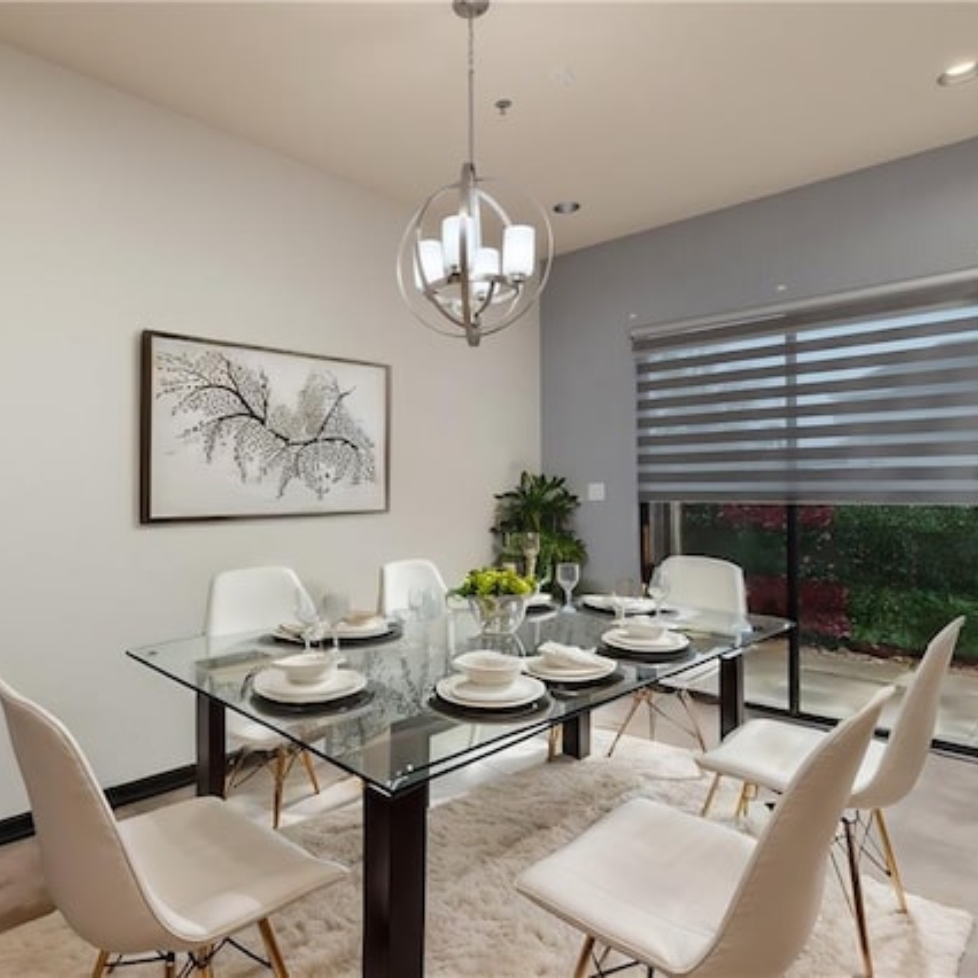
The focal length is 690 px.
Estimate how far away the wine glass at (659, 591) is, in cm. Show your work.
Edges: (658, 564), (660, 614)
Actual span ≈ 19.2 cm
Span in the image = sqrt((660 - 658)^2 + (614 - 564)^2) = 50 px
Depth = focal length * actual span / span in the image = 690 * 19.2 / 50 = 265.0 cm
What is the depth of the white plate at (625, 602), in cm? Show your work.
Edges: (580, 602), (658, 608)
Actual span ≈ 30.2 cm
Span in the image = sqrt((658 - 580)^2 + (608 - 602)^2) = 78 px
Depth = focal length * actual span / span in the image = 690 * 30.2 / 78 = 267.2 cm
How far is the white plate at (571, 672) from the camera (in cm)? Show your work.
Edges: (526, 666), (615, 672)
Actual span ≈ 23.5 cm
Span in the image = sqrt((615 - 526)^2 + (672 - 666)^2) = 89 px
Depth = focal length * actual span / span in the image = 690 * 23.5 / 89 = 182.2 cm
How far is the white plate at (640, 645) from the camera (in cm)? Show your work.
Edges: (601, 641), (690, 642)
Actual span ≈ 27.2 cm
Span in the image = sqrt((690 - 601)^2 + (642 - 641)^2) = 89 px
Depth = focal length * actual span / span in the image = 690 * 27.2 / 89 = 210.9 cm
